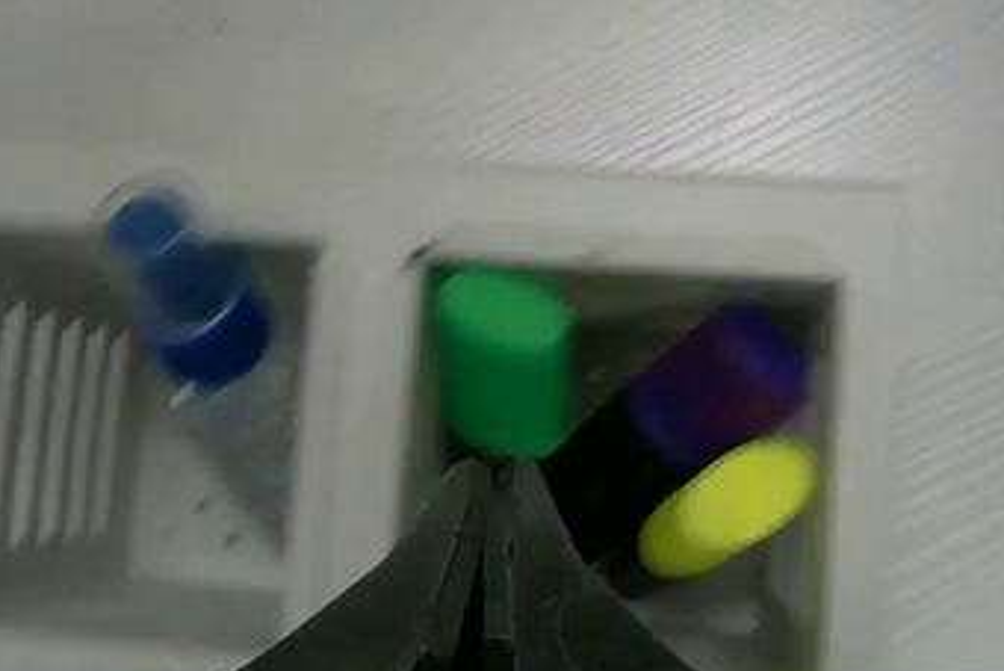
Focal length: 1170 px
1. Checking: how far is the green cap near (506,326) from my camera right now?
About 20.4 cm
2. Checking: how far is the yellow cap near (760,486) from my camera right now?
About 19.9 cm
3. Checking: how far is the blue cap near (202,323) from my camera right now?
About 20.7 cm
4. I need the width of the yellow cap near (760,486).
About 1.5 cm
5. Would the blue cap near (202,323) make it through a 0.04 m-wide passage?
Yes
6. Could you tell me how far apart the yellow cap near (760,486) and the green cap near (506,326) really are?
About 5.1 cm
